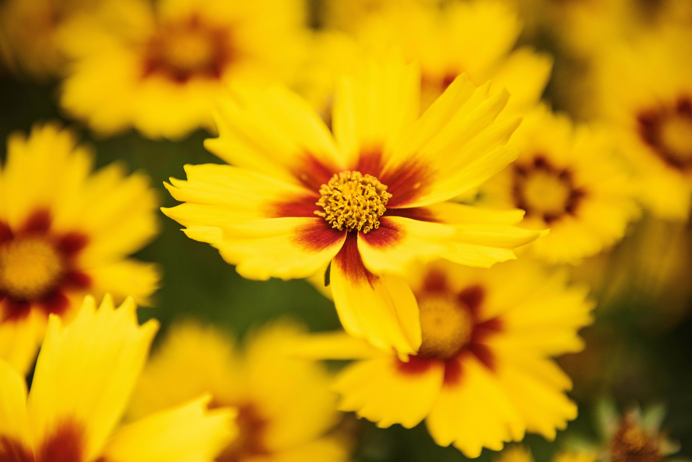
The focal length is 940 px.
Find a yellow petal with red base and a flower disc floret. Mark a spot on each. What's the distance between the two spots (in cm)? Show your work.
Yellow petal with red base: pixel (438, 242), depth ≈ 10.8 cm
Flower disc floret: pixel (353, 201), depth ≈ 12.2 cm
Offset across the image ≈ 1.1 cm
Depth offset = 12.2 − 10.8 = 1.4 cm
Total distance = √(offset across the image² + depth offset²) = √(1.1² + 1.4²) = 1.8 cm
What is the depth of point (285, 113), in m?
0.126
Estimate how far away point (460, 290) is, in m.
0.144
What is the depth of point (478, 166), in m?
0.115
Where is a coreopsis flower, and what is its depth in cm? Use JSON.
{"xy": [354, 191], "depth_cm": 12.3}
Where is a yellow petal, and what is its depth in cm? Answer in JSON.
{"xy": [279, 247], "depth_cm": 11.2}
